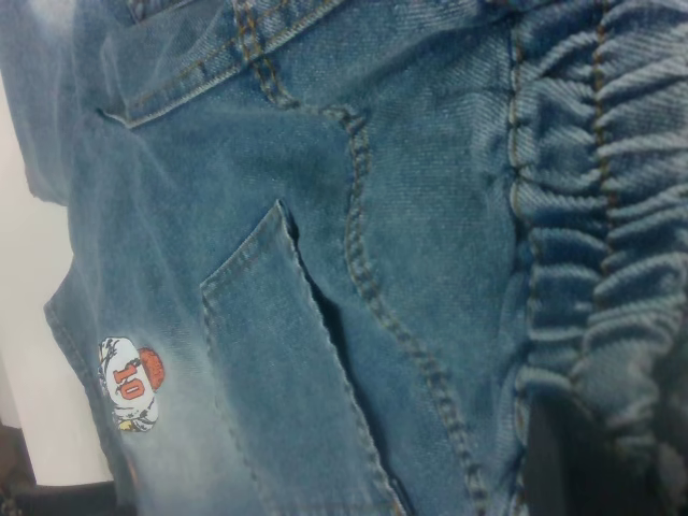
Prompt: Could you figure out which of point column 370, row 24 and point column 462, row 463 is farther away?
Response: point column 462, row 463

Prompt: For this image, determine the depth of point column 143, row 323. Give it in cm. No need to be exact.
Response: 37 cm

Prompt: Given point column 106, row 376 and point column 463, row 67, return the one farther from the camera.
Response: point column 106, row 376

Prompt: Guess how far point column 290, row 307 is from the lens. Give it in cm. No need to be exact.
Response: 25 cm

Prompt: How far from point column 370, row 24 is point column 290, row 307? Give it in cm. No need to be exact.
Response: 12 cm

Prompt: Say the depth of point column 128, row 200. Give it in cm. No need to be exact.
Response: 34 cm

